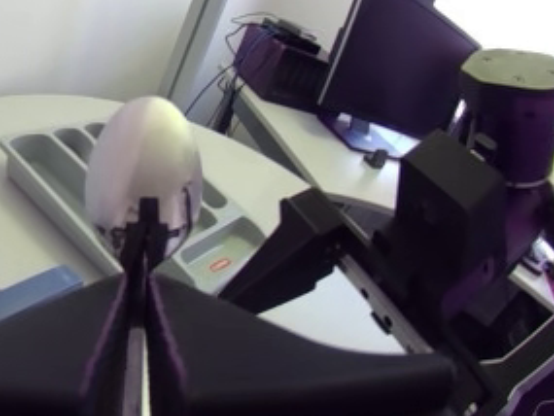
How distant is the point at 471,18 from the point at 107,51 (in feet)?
5.823

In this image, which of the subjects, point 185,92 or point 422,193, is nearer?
point 422,193

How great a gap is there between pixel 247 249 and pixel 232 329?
63.3cm

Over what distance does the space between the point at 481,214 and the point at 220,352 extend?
144mm

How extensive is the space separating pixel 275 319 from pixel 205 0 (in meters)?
0.681

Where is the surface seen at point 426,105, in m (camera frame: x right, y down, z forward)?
(0.563, -0.348, 1.522)

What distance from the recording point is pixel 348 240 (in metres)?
0.224

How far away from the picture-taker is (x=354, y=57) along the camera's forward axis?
124.0cm

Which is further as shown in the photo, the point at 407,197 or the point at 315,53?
the point at 315,53

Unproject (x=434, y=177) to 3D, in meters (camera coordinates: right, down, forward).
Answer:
(0.065, -0.011, 0.173)

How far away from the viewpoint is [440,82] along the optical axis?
1488 mm

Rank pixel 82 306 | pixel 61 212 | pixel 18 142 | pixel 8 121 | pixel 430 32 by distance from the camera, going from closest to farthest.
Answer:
pixel 82 306
pixel 61 212
pixel 18 142
pixel 8 121
pixel 430 32

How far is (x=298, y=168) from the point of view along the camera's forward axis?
3.789ft

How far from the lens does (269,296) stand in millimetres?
217

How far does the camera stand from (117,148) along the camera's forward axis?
0.105m

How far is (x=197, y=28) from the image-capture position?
0.915 metres

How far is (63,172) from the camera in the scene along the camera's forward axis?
59.0 cm
